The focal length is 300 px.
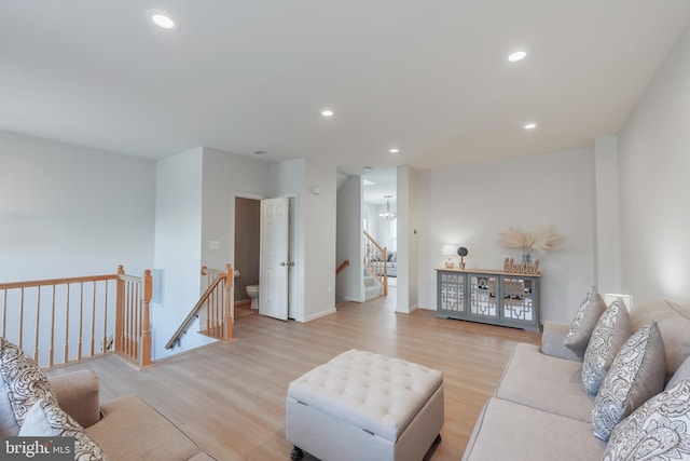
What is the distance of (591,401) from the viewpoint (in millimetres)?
1554

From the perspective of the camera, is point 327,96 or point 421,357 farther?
point 421,357

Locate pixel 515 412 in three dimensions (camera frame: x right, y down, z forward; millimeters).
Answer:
(837, 893, 1458)

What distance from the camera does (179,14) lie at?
1.76 metres

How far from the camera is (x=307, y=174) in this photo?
16.2 ft

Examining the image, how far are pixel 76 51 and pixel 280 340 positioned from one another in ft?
11.2

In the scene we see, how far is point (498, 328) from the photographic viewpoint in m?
4.50

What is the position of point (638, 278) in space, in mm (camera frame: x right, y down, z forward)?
(2939, 474, 2977)

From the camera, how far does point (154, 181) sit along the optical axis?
5.31 m

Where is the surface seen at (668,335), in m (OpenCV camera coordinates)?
(1.53, 0.49, 1.41)

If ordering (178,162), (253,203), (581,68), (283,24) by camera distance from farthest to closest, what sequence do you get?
1. (253,203)
2. (178,162)
3. (581,68)
4. (283,24)

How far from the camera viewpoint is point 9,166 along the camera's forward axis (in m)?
3.92

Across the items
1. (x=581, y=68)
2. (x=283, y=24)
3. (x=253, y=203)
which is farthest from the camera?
(x=253, y=203)

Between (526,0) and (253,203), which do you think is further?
(253,203)

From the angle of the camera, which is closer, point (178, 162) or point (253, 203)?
point (178, 162)

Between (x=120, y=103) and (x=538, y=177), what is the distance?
5.67 m

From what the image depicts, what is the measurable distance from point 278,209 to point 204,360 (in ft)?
8.23

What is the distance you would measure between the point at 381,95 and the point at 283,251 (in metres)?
3.04

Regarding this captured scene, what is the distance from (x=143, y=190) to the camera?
17.0ft

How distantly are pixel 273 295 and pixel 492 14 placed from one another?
14.9ft

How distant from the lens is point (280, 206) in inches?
196

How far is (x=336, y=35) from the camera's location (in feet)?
6.32

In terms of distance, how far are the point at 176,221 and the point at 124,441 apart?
409cm
